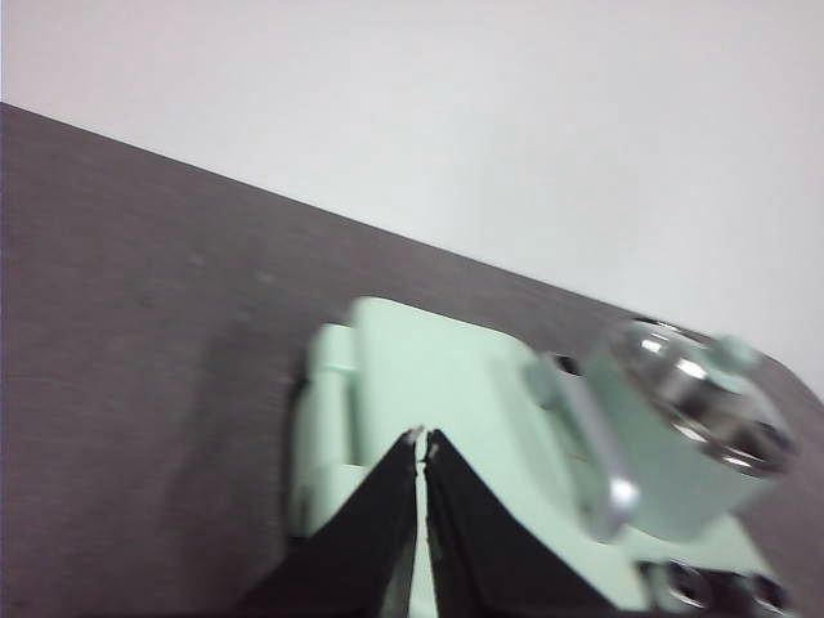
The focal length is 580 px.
What is the forward (approach-axis) distance from the jaw tips to the flat mint-green griddle located at (425, 401)?
Answer: Looks like 8.9 inches.
how far is the hand from the mint-green small steamer located at (670, 444) at the finger tips
Answer: It measures 12.5 inches.
